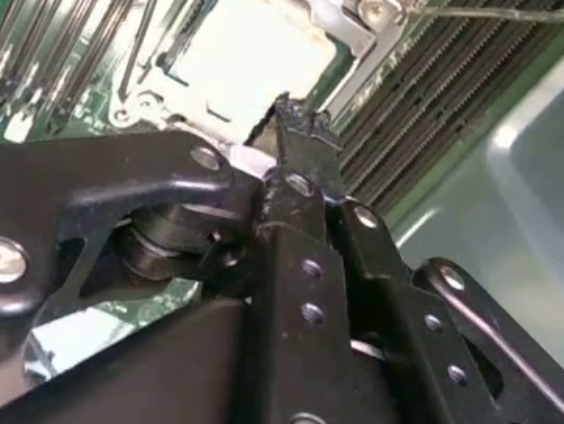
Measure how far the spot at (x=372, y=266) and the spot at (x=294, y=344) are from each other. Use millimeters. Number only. 38
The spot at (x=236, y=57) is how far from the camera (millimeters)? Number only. 204
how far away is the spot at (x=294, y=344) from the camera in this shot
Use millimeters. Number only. 76
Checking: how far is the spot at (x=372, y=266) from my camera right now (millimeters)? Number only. 111
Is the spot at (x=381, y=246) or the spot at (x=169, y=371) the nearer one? spot at (x=169, y=371)
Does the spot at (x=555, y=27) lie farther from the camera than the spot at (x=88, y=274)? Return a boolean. True
